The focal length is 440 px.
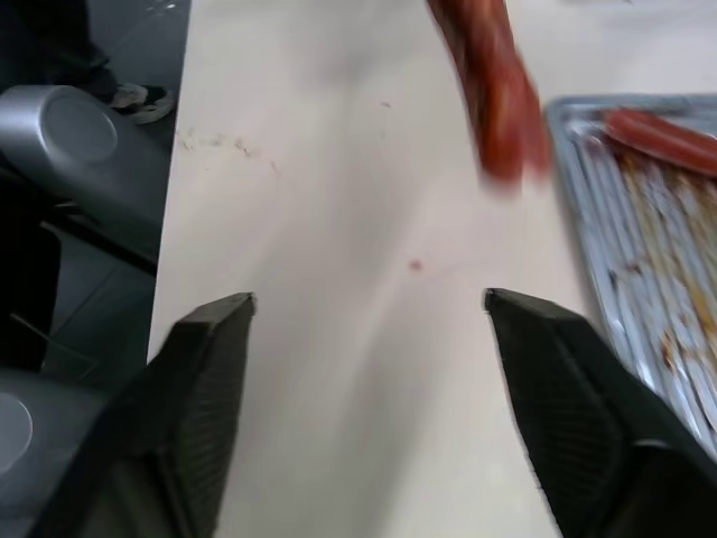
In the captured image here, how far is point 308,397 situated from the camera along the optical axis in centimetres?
18.1

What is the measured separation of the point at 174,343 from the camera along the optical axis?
7.1cm

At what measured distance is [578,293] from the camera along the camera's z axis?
0.199m

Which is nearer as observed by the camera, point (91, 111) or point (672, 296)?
point (672, 296)

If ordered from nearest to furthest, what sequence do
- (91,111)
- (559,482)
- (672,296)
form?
1. (559,482)
2. (672,296)
3. (91,111)

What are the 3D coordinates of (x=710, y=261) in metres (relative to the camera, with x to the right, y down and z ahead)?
(0.166, -0.003, 0.201)

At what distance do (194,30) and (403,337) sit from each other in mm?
200

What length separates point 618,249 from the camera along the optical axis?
0.663ft

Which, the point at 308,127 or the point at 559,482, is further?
the point at 308,127

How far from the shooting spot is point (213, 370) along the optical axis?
71 millimetres

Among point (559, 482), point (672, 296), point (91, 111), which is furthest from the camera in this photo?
point (91, 111)

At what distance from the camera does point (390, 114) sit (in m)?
0.231

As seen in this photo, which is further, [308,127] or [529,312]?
[308,127]

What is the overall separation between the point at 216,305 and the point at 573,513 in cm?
7.3

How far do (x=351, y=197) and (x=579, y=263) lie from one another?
0.112m

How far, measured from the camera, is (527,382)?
8.1 cm

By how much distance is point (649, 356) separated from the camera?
183mm

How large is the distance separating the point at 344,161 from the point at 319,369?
0.101 meters

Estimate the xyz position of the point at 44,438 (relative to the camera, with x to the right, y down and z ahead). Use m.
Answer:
(-0.200, 0.112, 0.284)

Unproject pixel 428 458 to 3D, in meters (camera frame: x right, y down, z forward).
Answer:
(0.030, 0.075, 0.172)

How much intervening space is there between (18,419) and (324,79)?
28.1 centimetres

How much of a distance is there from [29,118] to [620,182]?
408 millimetres

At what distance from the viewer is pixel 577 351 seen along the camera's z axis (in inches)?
2.66
